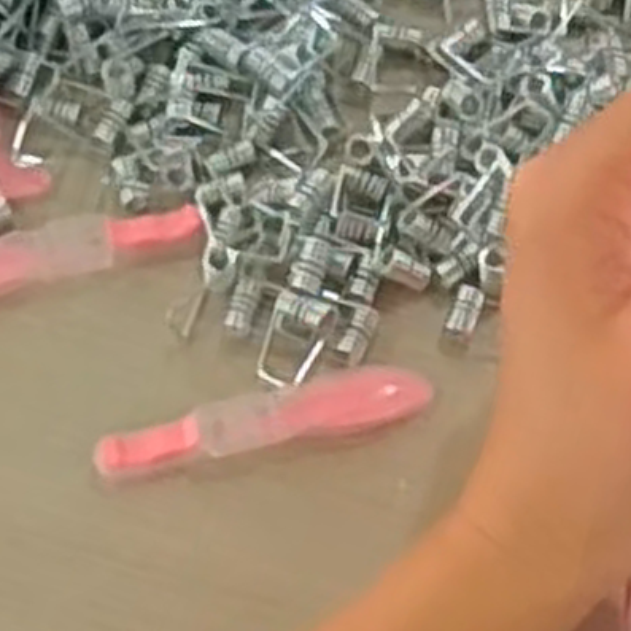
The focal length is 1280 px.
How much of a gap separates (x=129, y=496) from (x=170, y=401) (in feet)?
0.09

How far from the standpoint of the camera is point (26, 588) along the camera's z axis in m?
0.30

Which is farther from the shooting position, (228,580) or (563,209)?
(228,580)

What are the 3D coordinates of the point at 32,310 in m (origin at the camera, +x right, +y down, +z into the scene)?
(-0.071, -0.001, 0.332)

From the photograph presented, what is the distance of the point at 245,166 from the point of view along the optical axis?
1.109 ft

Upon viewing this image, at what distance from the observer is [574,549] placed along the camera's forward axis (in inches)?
9.35

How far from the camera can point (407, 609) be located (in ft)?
0.80

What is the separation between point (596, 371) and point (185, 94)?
0.16m

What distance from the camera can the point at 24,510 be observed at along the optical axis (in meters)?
0.31

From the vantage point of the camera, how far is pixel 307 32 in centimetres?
34.2

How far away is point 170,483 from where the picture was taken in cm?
31.0

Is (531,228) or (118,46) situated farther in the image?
(118,46)

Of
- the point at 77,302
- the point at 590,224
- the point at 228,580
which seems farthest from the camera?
the point at 77,302

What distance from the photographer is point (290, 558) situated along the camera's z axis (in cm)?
30.3

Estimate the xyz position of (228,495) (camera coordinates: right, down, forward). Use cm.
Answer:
(-2.1, 4.3, 30.9)

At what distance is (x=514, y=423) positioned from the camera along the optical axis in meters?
0.25

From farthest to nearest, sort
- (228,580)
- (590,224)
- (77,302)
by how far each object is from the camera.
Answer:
(77,302) → (228,580) → (590,224)

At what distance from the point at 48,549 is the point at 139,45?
0.447ft

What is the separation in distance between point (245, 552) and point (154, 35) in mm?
142

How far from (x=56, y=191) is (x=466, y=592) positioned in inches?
6.54

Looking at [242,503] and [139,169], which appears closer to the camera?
[242,503]

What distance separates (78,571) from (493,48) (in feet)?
0.56

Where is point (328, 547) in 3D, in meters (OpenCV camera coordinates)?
(0.003, 0.055, 0.303)
